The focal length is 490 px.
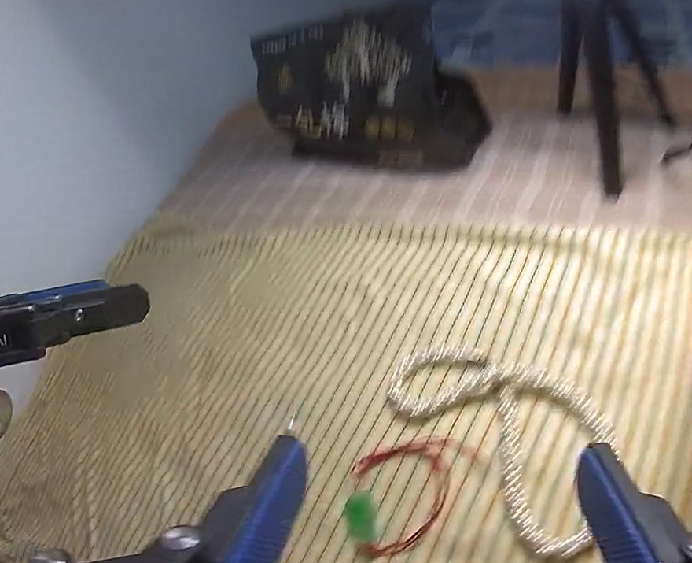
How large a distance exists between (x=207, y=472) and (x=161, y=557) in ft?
0.85

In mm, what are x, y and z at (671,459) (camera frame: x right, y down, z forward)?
(153, 85, 181)

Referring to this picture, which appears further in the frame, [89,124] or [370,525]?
[89,124]

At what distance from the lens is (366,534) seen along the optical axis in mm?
230

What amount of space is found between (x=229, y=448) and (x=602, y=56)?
14.78 inches

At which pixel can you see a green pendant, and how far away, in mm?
(361, 517), 237 mm

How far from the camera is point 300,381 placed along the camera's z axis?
0.32 meters

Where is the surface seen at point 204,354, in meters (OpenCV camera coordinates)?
(-0.118, 0.058, 0.384)

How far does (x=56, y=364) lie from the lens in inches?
19.50

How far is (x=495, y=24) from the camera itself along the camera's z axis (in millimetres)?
644

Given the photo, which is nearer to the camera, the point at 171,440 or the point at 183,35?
the point at 171,440

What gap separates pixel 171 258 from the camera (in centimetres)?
50.5

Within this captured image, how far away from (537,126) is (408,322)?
236 mm

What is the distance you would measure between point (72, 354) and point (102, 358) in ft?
0.24

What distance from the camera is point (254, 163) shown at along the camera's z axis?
579 millimetres

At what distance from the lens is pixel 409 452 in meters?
0.25

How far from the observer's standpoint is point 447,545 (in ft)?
0.69

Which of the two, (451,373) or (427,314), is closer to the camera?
(451,373)
